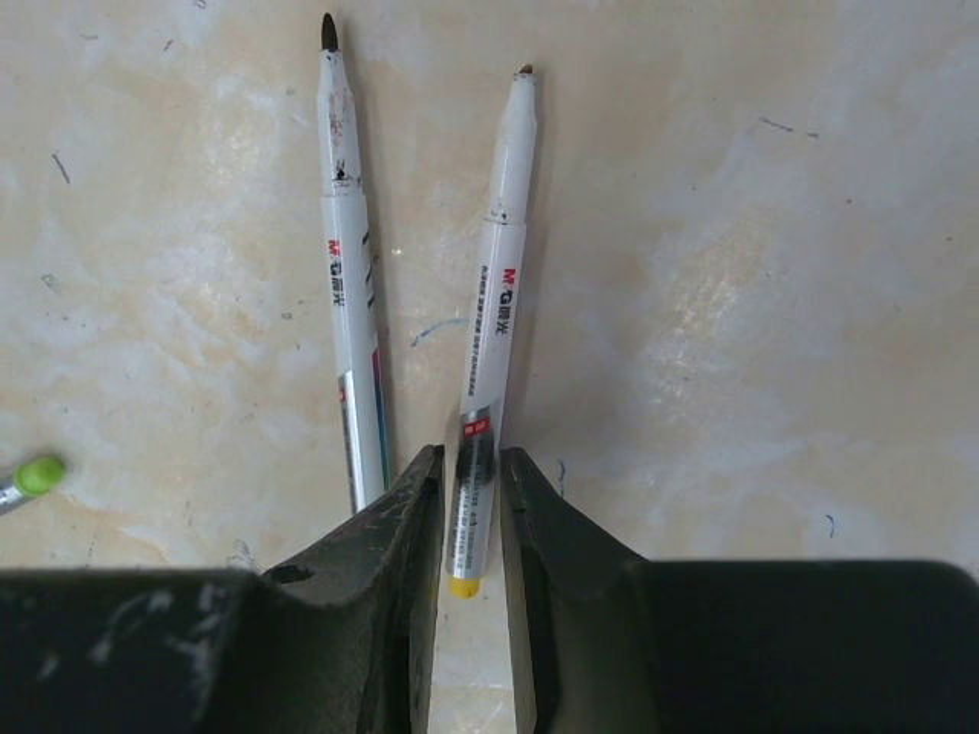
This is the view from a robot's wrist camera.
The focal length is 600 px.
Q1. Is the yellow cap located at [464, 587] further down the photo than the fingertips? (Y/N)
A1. Y

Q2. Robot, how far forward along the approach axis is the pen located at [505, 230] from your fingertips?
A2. roughly 29 mm

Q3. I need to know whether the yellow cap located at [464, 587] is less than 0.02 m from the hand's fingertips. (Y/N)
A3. N

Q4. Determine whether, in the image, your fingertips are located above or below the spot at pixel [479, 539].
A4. above

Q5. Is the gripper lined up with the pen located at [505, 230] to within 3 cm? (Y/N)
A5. N

